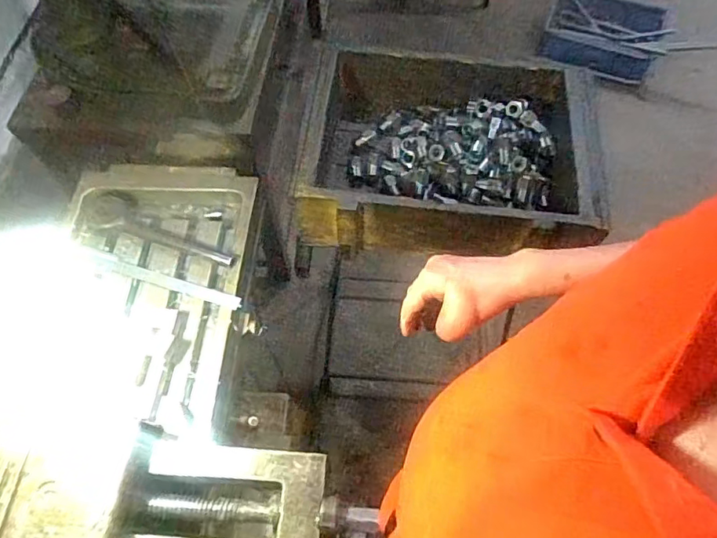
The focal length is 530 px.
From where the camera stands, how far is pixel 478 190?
0.789 meters

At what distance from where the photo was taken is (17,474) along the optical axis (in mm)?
409

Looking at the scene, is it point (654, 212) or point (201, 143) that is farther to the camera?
point (201, 143)

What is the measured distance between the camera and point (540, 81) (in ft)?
2.790

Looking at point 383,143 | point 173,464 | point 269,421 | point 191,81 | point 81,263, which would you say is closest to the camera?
point 173,464

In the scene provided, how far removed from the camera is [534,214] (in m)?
0.690

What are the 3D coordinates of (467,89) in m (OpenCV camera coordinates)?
(0.182, -0.299, 0.885)

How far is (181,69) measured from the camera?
1036mm

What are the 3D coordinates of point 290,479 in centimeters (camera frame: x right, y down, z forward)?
(-5.6, 17.3, 43.8)

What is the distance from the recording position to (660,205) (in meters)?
0.680

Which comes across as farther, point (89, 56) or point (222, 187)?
point (89, 56)

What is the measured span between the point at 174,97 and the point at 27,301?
1.735 ft

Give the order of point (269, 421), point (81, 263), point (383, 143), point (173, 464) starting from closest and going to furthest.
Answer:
point (173, 464)
point (81, 263)
point (269, 421)
point (383, 143)

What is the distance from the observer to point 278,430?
0.771 meters

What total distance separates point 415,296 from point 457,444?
0.182 m

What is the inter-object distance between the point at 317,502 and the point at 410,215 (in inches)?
15.63

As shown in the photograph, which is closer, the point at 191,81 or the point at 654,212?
the point at 654,212

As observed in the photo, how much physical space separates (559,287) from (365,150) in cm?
47.8

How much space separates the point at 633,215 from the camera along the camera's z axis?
68.9cm

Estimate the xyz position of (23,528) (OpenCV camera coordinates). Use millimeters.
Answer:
(-247, 192, 394)

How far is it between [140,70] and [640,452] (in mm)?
1116

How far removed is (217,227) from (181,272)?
0.074 metres

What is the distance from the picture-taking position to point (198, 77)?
3.424ft
